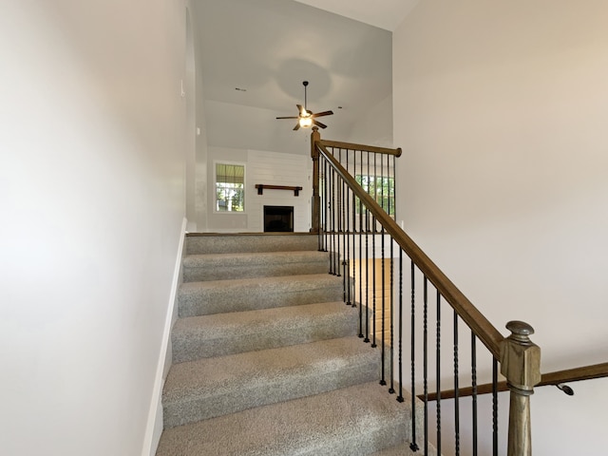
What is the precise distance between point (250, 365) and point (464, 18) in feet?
10.6

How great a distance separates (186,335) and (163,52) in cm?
160

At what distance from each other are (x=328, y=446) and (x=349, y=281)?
1.09 m

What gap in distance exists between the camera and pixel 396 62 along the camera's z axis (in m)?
3.25

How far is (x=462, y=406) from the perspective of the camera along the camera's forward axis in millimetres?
2492

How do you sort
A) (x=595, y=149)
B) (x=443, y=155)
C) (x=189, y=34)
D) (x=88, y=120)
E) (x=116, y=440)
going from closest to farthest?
(x=88, y=120) < (x=116, y=440) < (x=595, y=149) < (x=443, y=155) < (x=189, y=34)

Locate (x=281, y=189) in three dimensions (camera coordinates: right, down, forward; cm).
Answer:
(-62, -107, 762)

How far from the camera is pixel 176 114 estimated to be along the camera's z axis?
1920mm

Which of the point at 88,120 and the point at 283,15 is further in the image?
the point at 283,15

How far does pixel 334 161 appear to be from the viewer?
225 centimetres

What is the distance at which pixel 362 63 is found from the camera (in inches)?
193

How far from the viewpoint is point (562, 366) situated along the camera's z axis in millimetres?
1726

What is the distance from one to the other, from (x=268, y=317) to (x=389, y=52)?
16.2 feet

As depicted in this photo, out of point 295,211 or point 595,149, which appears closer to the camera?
point 595,149

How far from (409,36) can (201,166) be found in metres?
4.32

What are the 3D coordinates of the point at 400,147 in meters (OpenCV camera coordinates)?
(1.12, -0.93, 3.17)

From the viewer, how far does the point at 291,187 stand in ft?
25.2

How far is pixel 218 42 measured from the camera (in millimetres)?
4289

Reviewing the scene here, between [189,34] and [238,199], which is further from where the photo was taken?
[238,199]

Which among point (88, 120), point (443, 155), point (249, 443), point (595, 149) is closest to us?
point (88, 120)

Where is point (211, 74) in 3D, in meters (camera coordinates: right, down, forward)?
(-1.74, -2.89, 5.14)

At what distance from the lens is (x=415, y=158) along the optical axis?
2951 mm

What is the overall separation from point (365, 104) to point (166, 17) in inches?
212
